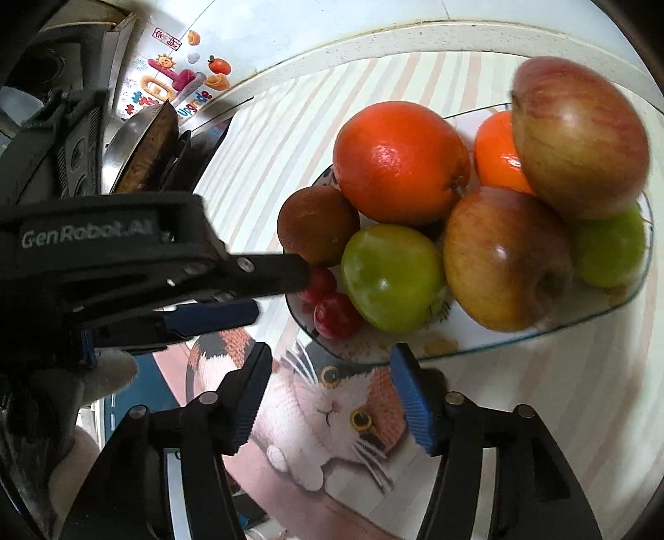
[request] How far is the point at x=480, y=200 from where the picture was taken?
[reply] It's roughly 0.085 m from the lens.
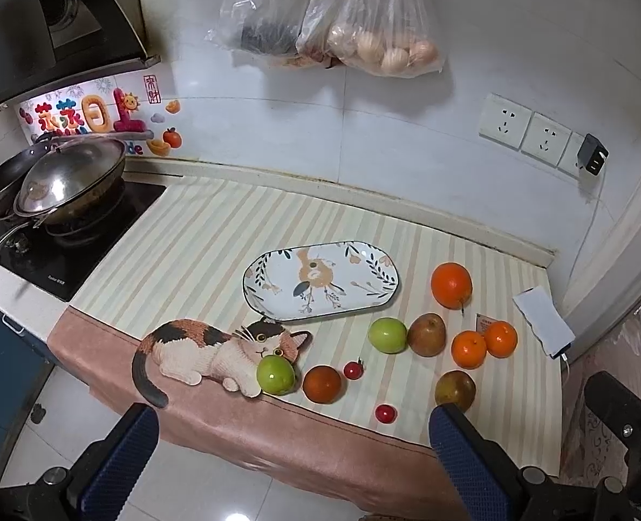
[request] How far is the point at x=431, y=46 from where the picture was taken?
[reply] It's roughly 0.415 m from the lens.
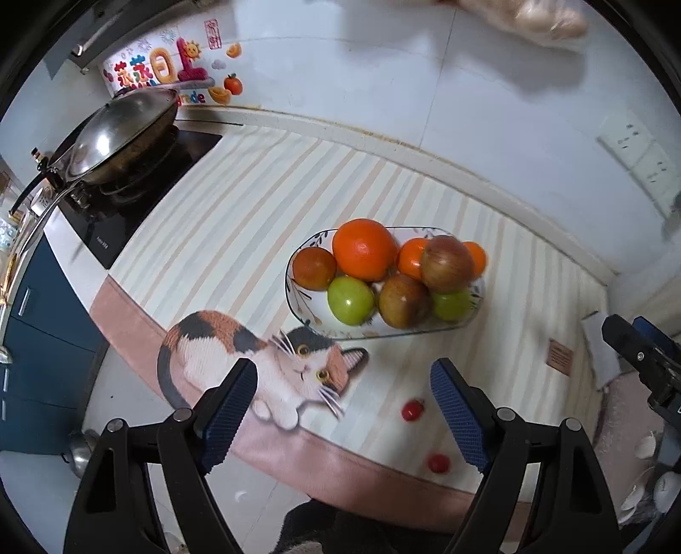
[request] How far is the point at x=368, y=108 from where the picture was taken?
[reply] It's roughly 0.389 m from the lens.
